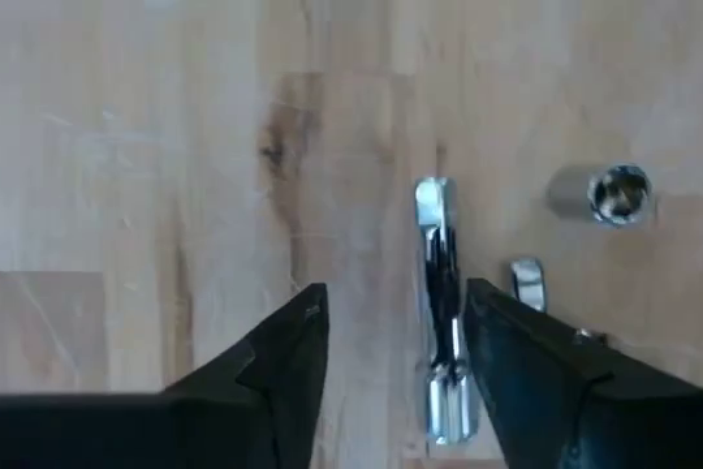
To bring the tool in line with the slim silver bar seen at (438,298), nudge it right.
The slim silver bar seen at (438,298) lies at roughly 122 mm from the camera.
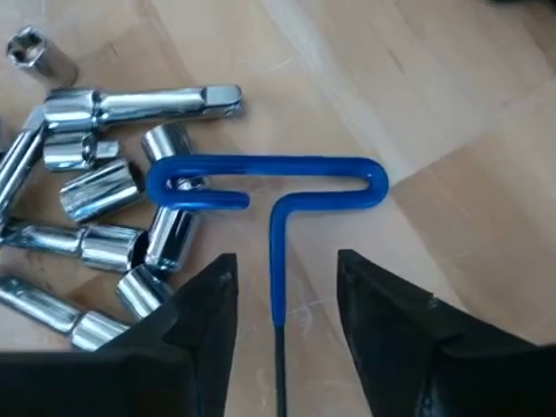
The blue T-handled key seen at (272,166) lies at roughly 119 mm from the camera.
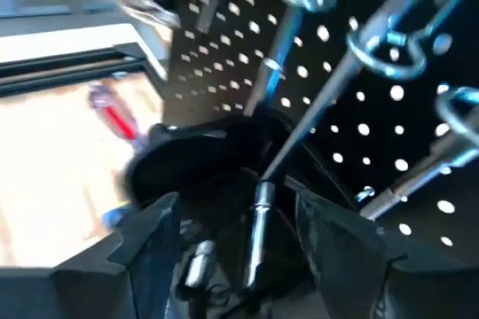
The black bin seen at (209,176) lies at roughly 186 mm from the camera.
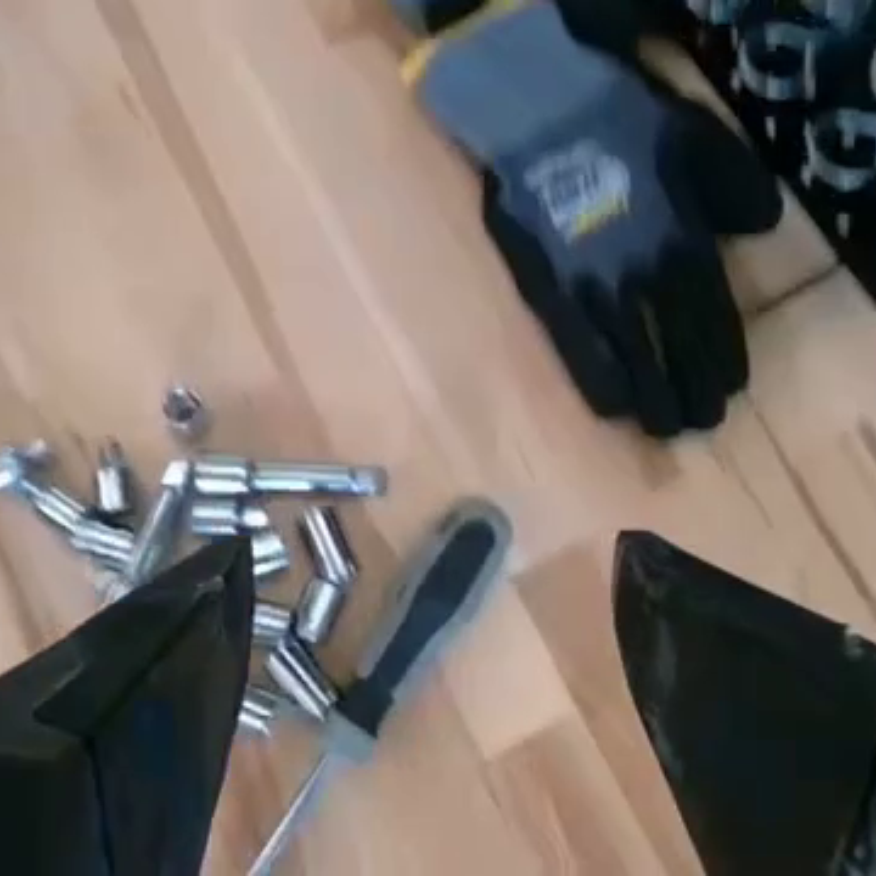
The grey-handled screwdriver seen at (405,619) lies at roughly 269 mm from the camera.
